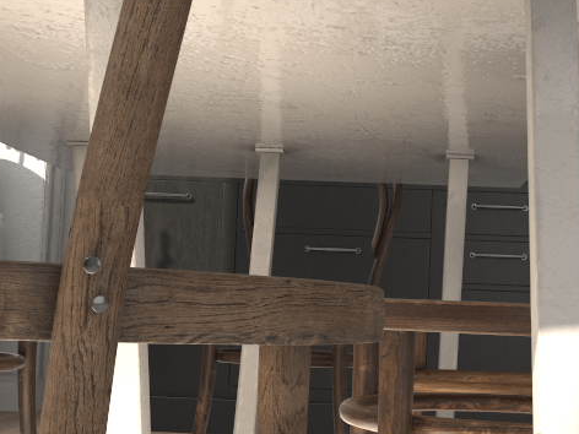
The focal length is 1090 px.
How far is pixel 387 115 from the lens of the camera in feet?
5.67

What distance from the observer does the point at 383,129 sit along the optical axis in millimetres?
1855

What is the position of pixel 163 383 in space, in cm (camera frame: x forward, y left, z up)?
(377, 43, -57)

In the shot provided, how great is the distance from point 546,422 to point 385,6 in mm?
535

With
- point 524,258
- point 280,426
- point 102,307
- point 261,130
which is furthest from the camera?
point 524,258

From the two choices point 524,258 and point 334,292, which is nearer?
point 334,292

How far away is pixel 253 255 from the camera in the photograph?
2053mm

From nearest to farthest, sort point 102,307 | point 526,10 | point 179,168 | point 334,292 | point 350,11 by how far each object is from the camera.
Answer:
1. point 102,307
2. point 334,292
3. point 526,10
4. point 350,11
5. point 179,168

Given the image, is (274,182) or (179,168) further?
(179,168)

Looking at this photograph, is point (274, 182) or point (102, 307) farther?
point (274, 182)

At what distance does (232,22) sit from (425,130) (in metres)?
0.70

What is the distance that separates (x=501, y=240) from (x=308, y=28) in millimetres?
2597

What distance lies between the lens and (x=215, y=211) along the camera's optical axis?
3.80m

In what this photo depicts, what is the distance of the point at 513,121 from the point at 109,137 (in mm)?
1405

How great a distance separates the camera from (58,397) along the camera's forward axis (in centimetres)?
39

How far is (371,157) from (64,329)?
1.83 meters

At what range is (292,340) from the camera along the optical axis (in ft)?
1.55

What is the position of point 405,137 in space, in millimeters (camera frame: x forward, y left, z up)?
(1934, -207, 141)

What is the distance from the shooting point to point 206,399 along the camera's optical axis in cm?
231

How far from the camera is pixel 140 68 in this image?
0.39 m

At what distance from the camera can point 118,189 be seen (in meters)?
0.39

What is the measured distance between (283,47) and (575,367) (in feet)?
2.24

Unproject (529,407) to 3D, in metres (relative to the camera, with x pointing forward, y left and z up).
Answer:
(1.34, -0.30, -0.24)
